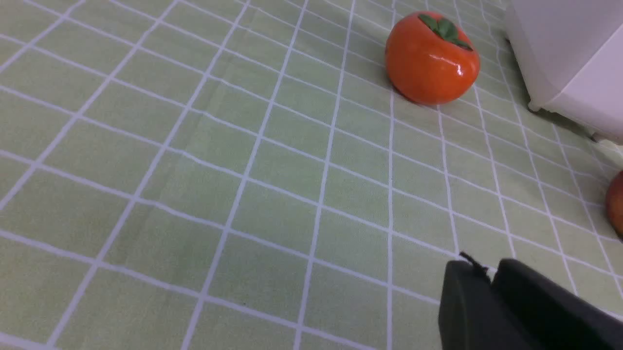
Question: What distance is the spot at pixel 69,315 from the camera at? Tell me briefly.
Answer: 0.170 m, roughly.

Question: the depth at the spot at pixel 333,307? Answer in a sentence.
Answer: The depth is 0.217 m.

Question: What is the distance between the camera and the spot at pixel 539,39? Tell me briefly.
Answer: Maybe 0.472 m.

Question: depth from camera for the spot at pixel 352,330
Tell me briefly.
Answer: Somewhere near 0.213 m.

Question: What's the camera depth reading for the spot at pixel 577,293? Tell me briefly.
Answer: 0.296 m or so.

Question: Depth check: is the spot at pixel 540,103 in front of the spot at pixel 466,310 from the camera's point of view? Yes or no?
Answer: no

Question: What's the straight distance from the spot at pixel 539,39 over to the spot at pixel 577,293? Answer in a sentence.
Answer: The distance is about 0.295 m.

